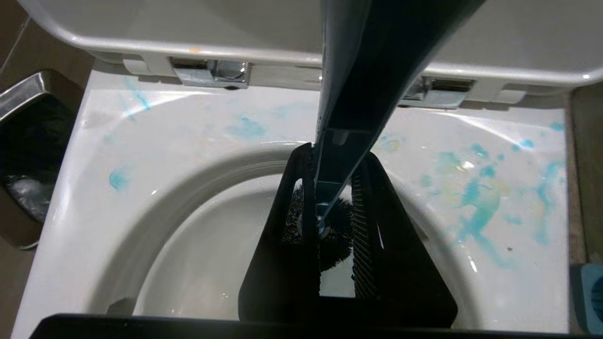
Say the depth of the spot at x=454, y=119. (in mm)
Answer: Approximately 240 mm.
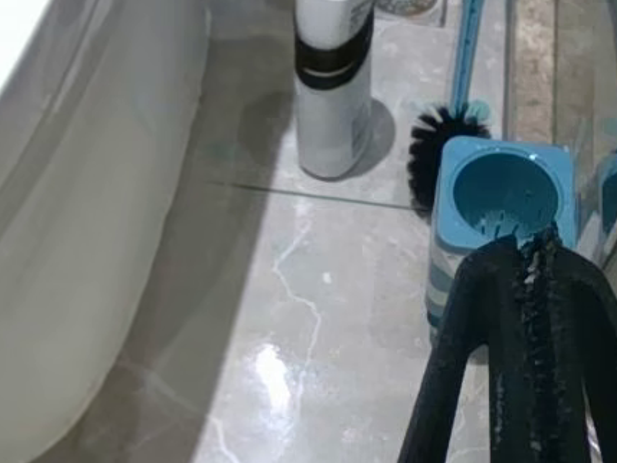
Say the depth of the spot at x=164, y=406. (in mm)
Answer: Approximately 768 mm.
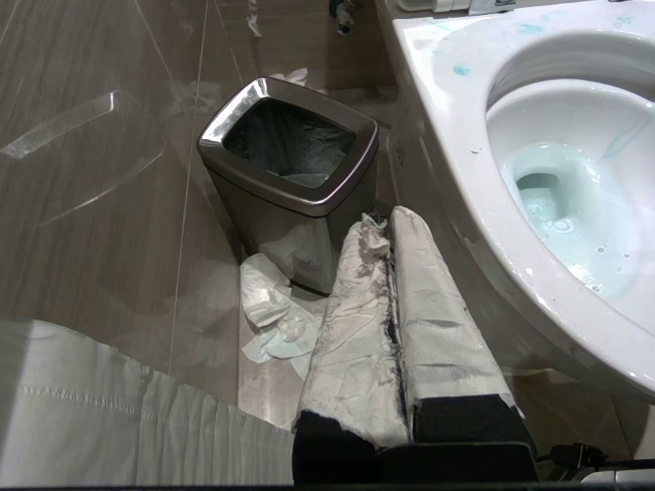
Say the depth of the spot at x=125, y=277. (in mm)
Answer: Approximately 442 mm.
